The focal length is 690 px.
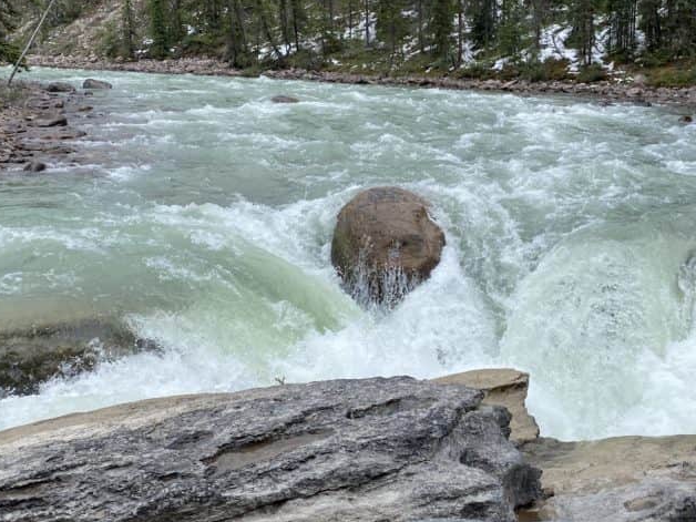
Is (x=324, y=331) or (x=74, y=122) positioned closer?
(x=324, y=331)

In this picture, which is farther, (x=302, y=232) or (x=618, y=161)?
(x=618, y=161)

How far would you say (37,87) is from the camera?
117ft

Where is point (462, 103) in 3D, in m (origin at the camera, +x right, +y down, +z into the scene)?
(5.29, -7.26, 31.13)

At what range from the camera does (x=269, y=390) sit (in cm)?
672

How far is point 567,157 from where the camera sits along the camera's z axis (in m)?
18.5

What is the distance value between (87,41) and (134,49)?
27.6 ft

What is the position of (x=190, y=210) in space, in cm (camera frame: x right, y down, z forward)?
(-311, -104, 1425)

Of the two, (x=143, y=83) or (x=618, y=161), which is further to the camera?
(x=143, y=83)

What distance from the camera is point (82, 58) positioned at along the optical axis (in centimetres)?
7088

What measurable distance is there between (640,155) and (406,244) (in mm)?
10247

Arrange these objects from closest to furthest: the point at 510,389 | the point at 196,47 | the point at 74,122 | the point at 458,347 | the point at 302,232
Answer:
the point at 510,389 < the point at 458,347 < the point at 302,232 < the point at 74,122 < the point at 196,47

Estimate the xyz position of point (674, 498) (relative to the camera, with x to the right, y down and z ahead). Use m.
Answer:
(2.53, 1.84, 5.20)

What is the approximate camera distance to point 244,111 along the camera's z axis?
28.3 meters

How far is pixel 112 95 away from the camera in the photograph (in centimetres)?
3447

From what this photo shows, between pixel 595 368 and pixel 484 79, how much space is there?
37356 mm

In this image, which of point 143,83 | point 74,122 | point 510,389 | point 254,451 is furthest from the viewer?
point 143,83

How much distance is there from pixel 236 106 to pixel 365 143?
10.6m

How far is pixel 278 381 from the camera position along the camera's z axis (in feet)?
29.1

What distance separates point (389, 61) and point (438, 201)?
40.9 m

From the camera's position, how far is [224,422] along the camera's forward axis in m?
5.81

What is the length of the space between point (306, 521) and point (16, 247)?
9.04m

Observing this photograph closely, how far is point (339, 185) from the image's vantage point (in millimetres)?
16155
